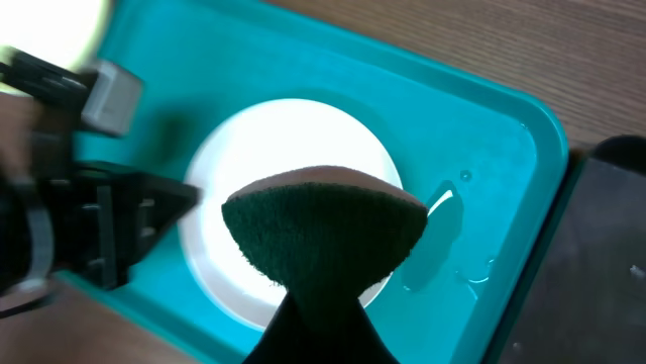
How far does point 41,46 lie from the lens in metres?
0.32

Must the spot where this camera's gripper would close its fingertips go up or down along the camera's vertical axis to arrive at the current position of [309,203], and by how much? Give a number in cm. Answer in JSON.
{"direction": "up", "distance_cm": 3.0}

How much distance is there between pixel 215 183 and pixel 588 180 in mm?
295

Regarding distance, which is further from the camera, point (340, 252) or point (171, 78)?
point (171, 78)

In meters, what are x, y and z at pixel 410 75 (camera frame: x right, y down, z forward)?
(0.074, -0.086, 0.266)

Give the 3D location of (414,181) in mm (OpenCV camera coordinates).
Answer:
(75, 1, 262)

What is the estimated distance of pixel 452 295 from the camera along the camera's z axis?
250 mm

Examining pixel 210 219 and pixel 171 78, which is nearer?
pixel 210 219

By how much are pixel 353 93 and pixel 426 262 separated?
0.488 feet

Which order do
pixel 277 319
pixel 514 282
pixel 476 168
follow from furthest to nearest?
1. pixel 476 168
2. pixel 514 282
3. pixel 277 319

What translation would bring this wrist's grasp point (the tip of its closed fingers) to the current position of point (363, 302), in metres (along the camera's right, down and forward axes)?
(0.035, 0.061, 0.163)

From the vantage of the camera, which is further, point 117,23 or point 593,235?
point 117,23

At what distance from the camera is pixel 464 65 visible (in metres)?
0.26

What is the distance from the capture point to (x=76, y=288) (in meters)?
0.31

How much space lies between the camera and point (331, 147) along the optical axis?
0.27m

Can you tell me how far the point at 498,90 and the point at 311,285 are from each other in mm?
235

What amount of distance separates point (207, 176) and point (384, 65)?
0.18 metres

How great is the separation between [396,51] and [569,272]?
0.21m

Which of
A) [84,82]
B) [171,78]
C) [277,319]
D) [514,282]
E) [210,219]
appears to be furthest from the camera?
[171,78]

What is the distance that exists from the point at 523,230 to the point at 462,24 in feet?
0.55

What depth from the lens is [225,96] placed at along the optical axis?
294 mm

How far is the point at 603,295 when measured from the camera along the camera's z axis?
0.770 feet

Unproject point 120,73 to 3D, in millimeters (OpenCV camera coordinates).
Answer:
(-115, -62, 188)

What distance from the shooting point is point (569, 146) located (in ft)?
0.81

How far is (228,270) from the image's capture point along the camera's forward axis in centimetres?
27.8

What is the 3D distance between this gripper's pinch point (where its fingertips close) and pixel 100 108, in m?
0.17

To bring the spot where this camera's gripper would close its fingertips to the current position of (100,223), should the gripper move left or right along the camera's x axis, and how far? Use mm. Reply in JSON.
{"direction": "left", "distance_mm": 121}
